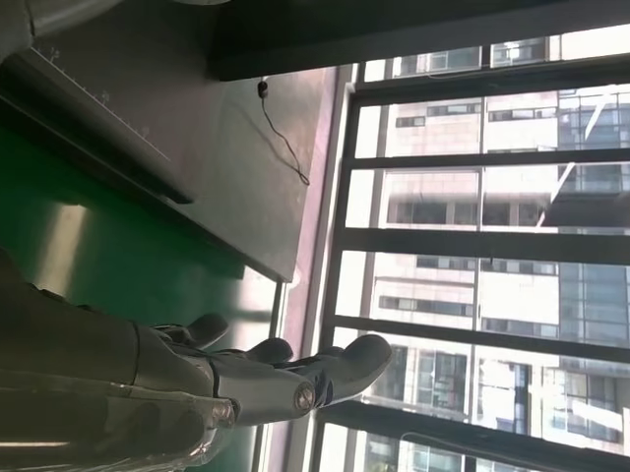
i need the depth for pixel <44, 249>
Answer in centimetres. Close to 36.6 centimetres.
Estimate the distance that separates pixel <245, 200> and pixel <254, 199>. Answer in centimetres. Roughly 2.4 centimetres in a straight line.
Could you tell me how far apart pixel <193, 24> and pixel <391, 52> really are (centimetres)? My estimate is 19.8 centimetres.
Is pixel <199, 127> less than 20 centimetres out from the lens? True or false? False
Less than 80 centimetres from the camera: is that where pixel <193, 24> is? True or false? True
